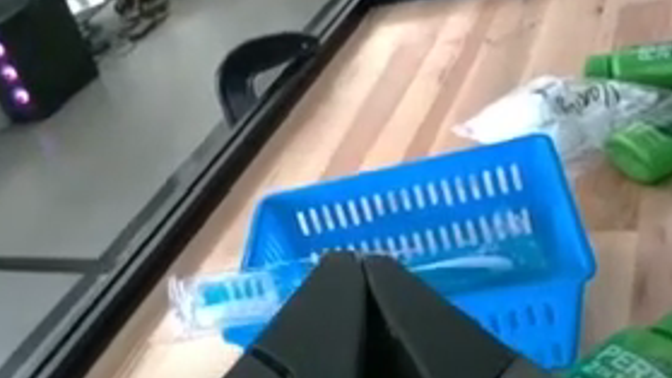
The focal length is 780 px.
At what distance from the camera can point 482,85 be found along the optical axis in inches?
22.96

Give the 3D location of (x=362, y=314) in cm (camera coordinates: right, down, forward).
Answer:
(0.3, 1.4, 8.6)

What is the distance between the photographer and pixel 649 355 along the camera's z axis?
0.299 metres

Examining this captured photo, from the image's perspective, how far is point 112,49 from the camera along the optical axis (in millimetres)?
3941

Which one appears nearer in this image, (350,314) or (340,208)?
(350,314)

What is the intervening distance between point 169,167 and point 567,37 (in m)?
2.157

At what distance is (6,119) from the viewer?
3.645 m

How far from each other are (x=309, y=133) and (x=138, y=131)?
8.249 feet

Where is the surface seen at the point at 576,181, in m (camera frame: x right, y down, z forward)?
(0.134, -0.004, 0.445)

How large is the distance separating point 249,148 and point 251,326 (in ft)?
0.953

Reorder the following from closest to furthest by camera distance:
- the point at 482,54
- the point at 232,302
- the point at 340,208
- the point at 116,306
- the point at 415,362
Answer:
the point at 415,362, the point at 232,302, the point at 340,208, the point at 116,306, the point at 482,54

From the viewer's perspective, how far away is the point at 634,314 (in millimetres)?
351

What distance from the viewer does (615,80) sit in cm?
48.9

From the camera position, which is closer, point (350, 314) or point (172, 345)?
point (350, 314)

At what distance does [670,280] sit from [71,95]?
11.583 feet

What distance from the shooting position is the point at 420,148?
534 millimetres

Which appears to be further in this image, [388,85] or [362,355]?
[388,85]

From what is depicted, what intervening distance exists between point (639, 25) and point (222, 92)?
13.38 inches

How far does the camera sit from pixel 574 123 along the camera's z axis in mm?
456

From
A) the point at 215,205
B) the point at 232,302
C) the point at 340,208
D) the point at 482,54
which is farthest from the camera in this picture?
the point at 482,54

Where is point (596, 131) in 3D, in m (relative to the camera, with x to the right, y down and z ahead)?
(0.147, -0.033, 0.452)

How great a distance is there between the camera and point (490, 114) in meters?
0.491

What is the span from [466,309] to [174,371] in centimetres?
17.6
